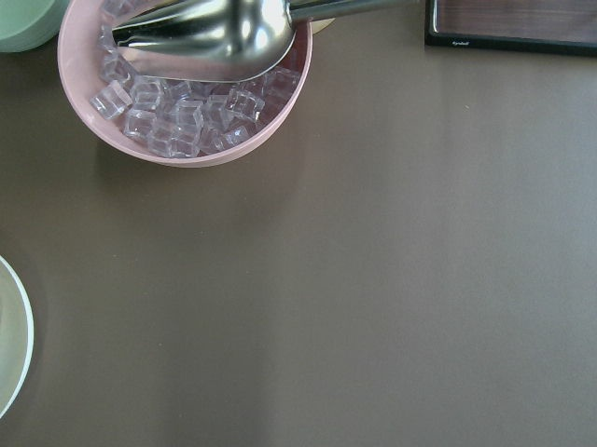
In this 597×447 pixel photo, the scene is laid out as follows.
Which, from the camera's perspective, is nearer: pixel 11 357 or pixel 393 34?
pixel 11 357

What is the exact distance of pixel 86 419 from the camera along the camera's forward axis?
381 mm

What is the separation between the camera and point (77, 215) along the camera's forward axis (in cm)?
41.1

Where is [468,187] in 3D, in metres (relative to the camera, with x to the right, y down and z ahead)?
(0.161, -0.033, 0.411)

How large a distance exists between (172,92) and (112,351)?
0.781 ft

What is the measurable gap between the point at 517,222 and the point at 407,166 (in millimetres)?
115

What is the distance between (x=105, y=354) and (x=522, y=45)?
49.6cm

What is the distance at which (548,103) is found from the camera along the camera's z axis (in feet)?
1.391

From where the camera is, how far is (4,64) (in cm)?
43.7

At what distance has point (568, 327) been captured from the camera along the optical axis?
390 mm

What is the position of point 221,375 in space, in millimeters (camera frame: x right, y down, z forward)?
(-70, 138, 386)

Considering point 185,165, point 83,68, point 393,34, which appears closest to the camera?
point 185,165

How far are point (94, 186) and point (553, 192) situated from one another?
43.9 centimetres

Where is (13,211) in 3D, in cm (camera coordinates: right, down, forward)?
(-27.4, -1.0, 41.3)

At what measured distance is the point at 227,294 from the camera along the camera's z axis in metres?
0.398

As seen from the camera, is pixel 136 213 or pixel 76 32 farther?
pixel 136 213

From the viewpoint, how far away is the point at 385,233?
405 mm

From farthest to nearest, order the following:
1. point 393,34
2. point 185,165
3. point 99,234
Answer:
point 393,34, point 99,234, point 185,165

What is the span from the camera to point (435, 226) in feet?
1.331

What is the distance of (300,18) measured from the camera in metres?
0.326

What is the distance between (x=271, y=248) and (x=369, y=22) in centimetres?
25.1

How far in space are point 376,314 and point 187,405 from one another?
0.187 metres

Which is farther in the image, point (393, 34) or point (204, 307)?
point (393, 34)
